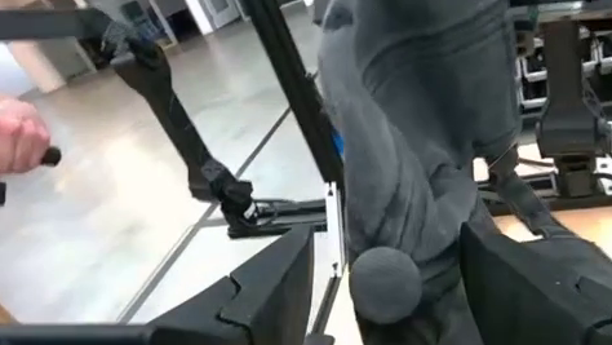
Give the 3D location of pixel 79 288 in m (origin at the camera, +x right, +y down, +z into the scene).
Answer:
(-1.424, 0.735, 2.772)

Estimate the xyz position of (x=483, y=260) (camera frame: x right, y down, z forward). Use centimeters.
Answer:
(3.8, 1.9, 8.7)

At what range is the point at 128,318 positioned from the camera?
232.8cm

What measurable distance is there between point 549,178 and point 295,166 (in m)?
2.382

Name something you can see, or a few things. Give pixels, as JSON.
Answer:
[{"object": "grey cloth", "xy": [421, 164]}]

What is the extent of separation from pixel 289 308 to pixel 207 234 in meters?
2.766

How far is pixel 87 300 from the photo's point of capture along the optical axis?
2626 mm

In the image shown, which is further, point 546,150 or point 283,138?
point 283,138

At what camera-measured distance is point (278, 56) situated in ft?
1.949

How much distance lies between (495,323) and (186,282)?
2.509 m

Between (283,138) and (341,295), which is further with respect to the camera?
(283,138)

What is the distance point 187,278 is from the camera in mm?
2436

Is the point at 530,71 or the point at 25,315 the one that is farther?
the point at 25,315

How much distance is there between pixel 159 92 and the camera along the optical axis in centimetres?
67.6

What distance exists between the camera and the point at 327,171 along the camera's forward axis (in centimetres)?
69.0

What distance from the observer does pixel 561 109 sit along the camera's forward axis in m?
0.506

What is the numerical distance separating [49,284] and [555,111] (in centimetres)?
328.9

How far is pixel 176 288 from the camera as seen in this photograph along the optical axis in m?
2.397
